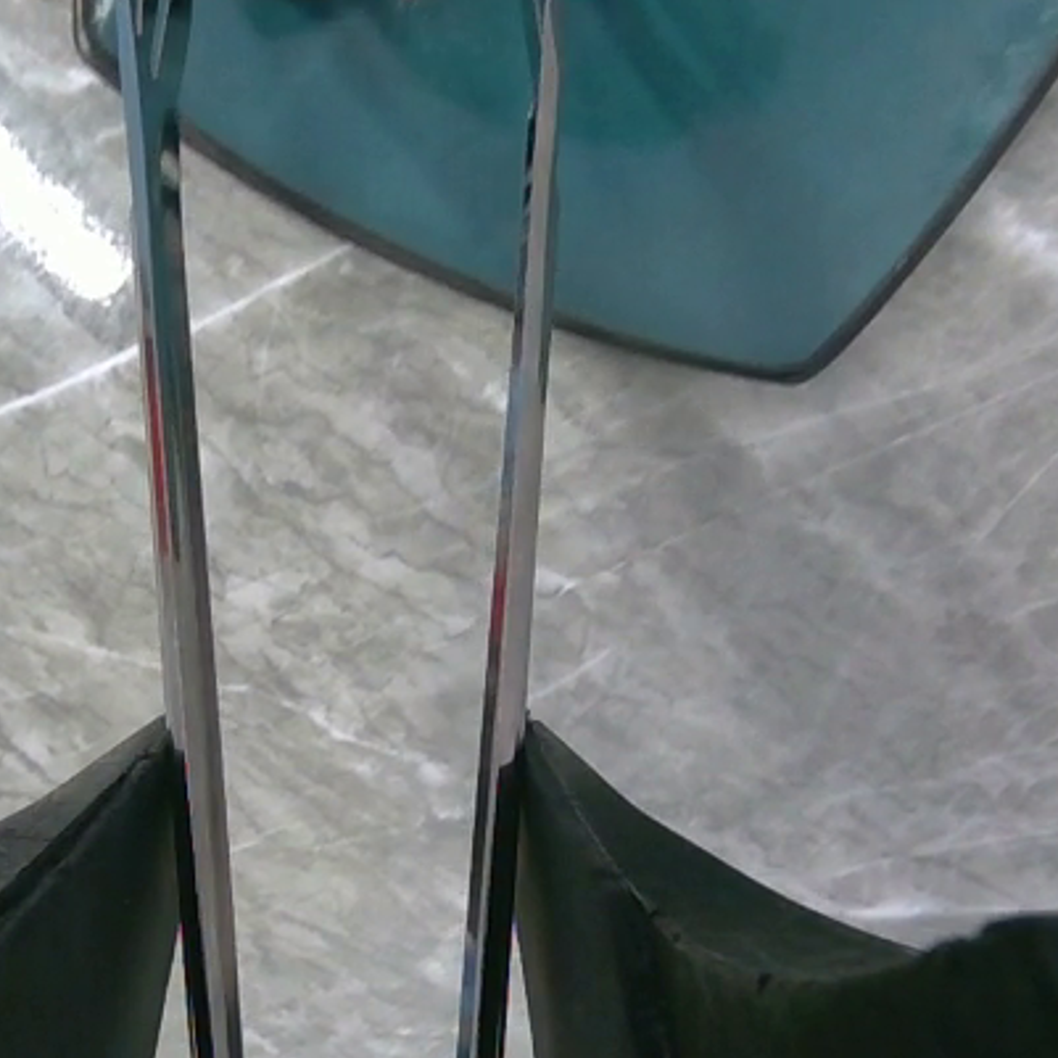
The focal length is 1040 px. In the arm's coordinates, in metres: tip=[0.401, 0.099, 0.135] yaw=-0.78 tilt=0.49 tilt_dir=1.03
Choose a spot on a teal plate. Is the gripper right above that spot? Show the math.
Teal plate: at (777, 141)
Where the gripper would land: (426, 493)
Gap right in the picture ~ 0.070 m
Gap up in the picture ~ 0.080 m
Picture right, in the arm's axes = (cos(yaw), sin(yaw)) = (cos(-0.78), sin(-0.78)) = (0.711, -0.703)
Picture up, in the arm's axes = (-sin(yaw), cos(yaw)) = (0.703, 0.711)
Move = gap right * picture right + gap up * picture up = 0.070 * (0.711, -0.703) + 0.080 * (0.703, 0.711) = (0.106, 0.008) m
Goal = tip + move = (0.401, 0.099) + (0.106, 0.008) = (0.507, 0.107) m
Length of the move = sqrt(0.106**2 + 0.008**2) = 0.106 m
Lined up (within 0.02 m)? 0.106 >= 0.02, so no
